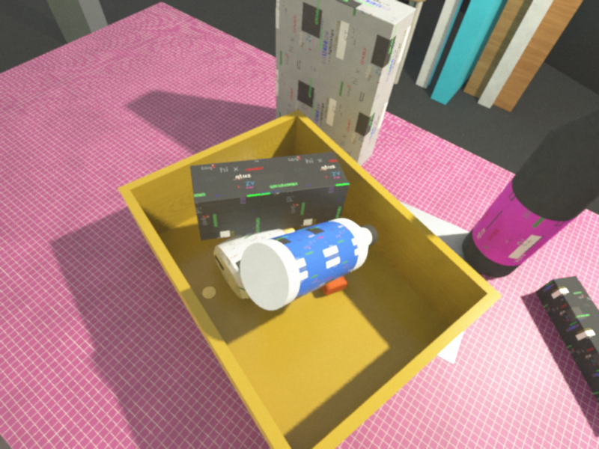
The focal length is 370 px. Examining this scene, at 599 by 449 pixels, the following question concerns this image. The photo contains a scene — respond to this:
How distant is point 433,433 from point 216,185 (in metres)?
0.402

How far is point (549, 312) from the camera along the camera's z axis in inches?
21.41

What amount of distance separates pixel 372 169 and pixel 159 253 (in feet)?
1.399

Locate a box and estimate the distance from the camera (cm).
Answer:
(340,65), 55.8 cm

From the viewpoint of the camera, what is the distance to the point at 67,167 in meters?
0.657

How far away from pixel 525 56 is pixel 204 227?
1.953m

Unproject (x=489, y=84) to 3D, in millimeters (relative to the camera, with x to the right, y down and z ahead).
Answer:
(986, -726, 1900)

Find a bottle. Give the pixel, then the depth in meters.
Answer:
(303, 260), 0.352 meters

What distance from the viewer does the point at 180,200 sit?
1.835 ft

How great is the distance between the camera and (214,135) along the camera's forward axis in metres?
0.724

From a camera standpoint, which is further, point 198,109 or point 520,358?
point 198,109

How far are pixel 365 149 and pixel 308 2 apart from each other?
0.825ft

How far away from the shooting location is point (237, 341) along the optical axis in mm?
496

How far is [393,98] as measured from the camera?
1.985m

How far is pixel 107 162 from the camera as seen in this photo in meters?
0.669

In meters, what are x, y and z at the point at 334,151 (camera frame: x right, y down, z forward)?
(0.052, -0.110, 0.550)

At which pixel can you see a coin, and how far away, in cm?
[209,292], 53.1 cm

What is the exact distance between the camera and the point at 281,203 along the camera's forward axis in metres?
0.461

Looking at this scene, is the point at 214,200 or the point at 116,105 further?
the point at 116,105
